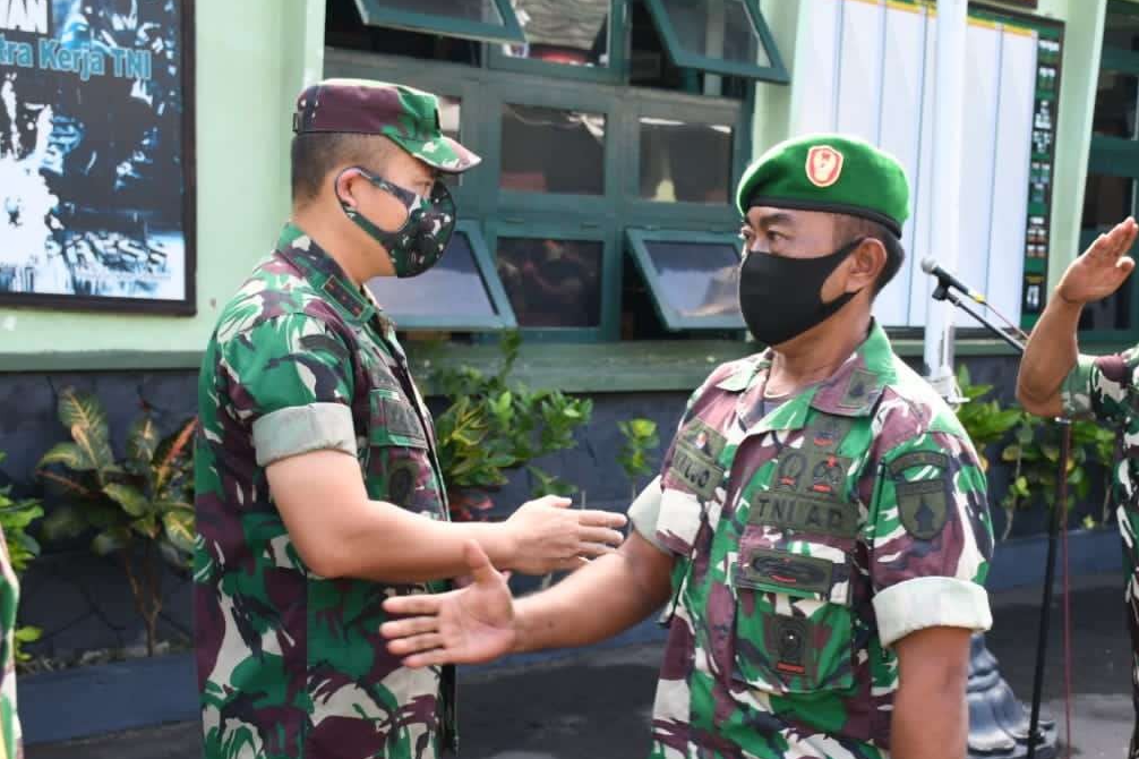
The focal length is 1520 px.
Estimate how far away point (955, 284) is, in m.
4.461
